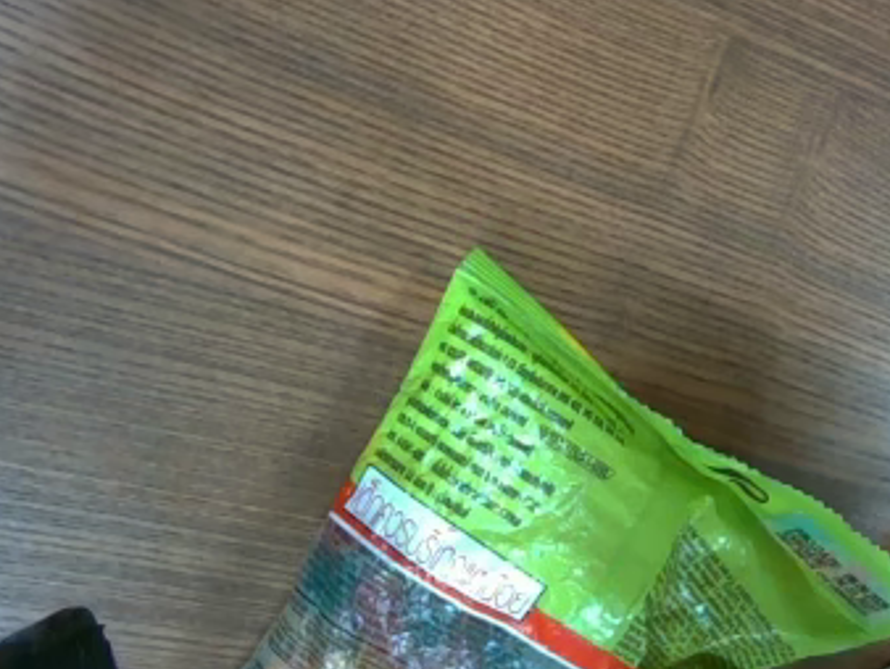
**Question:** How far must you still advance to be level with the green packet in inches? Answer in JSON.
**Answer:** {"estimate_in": 3.0}

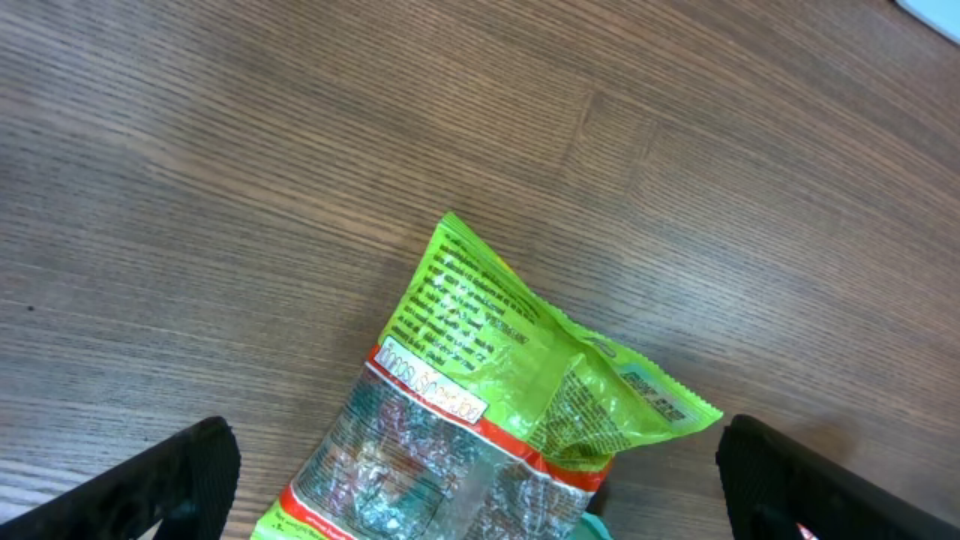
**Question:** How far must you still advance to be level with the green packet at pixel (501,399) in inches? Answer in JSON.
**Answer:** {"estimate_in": 3.1}

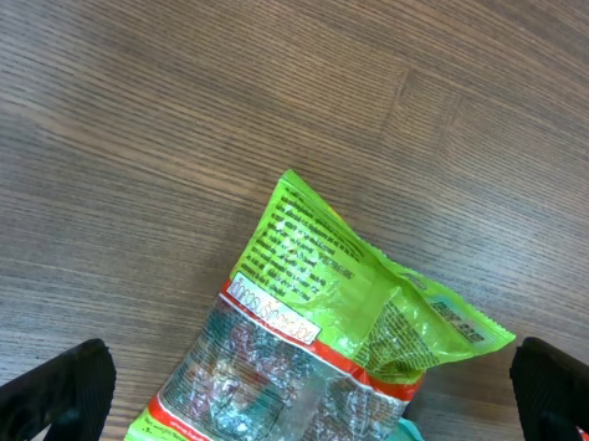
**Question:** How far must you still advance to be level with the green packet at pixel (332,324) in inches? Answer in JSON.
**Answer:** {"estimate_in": 3.1}

